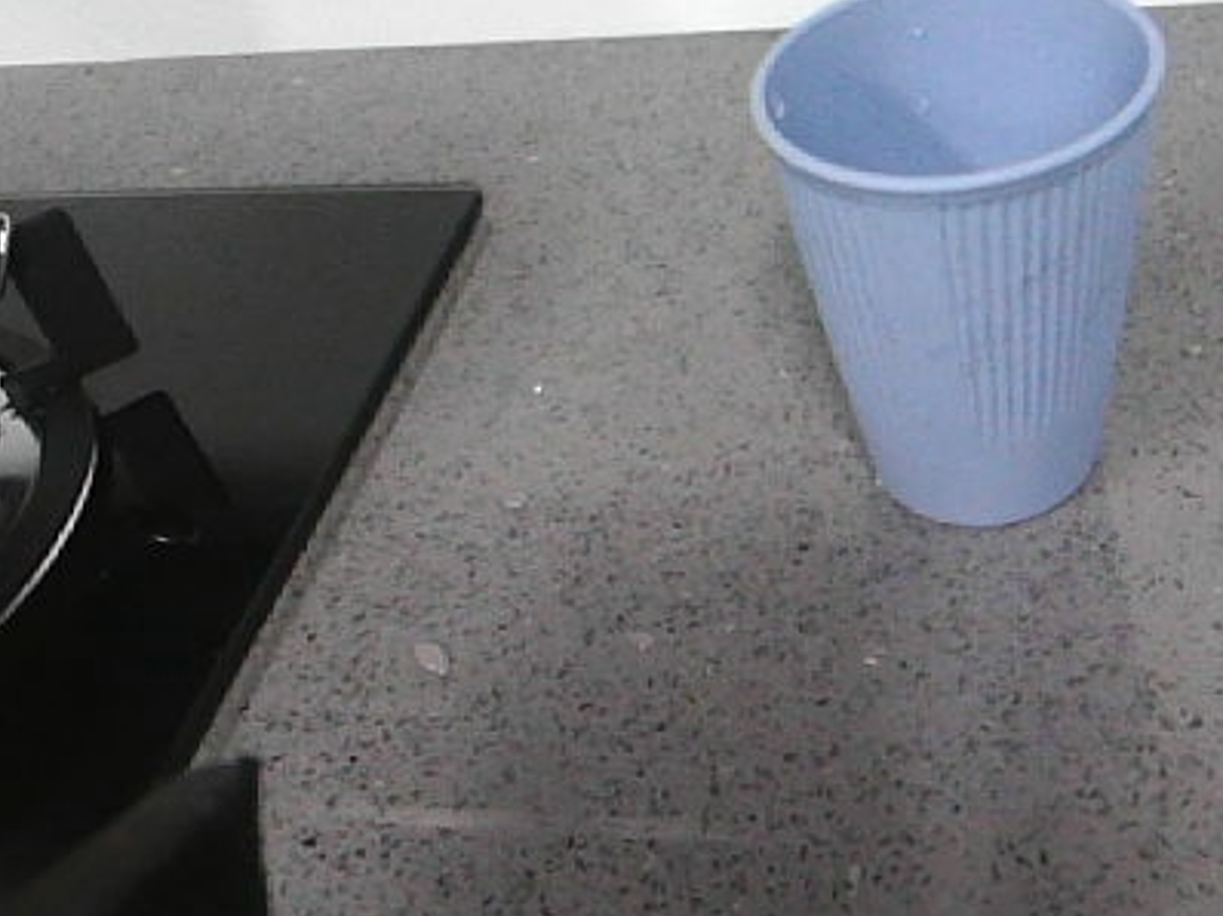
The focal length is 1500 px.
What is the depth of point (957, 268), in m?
0.284
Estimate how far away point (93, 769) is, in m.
0.332
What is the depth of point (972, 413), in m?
0.318
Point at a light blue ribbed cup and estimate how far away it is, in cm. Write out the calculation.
Pixel: (951, 118)
Endpoints: (795, 216), (1132, 268)
Span in the image = √((1132 - 795)² + (268 - 216)²) = 341 px
True span ≈ 7.1 cm
Depth = focal length · true span / span in the image = 1500 · 7.1 / 341 = 31.2 cm
